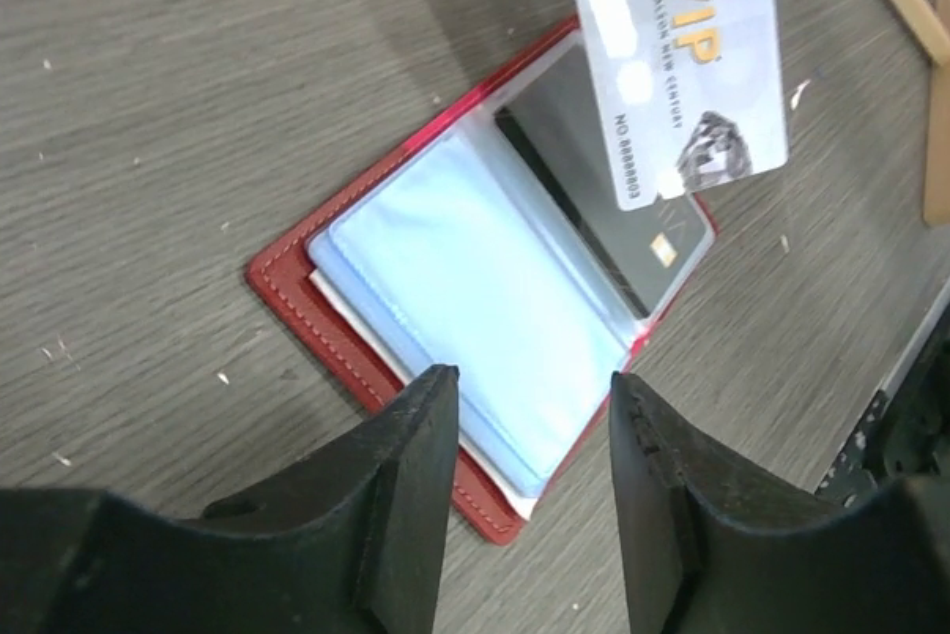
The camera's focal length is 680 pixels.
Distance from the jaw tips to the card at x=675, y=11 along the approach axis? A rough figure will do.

About 9 centimeters, forward only.

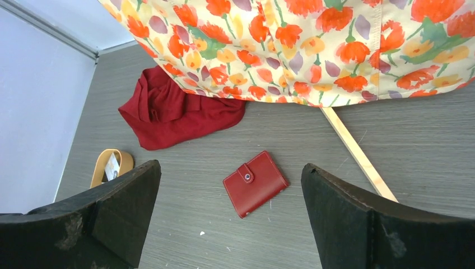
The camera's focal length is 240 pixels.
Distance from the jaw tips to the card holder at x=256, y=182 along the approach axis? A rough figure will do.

About 13 centimeters, forward only.

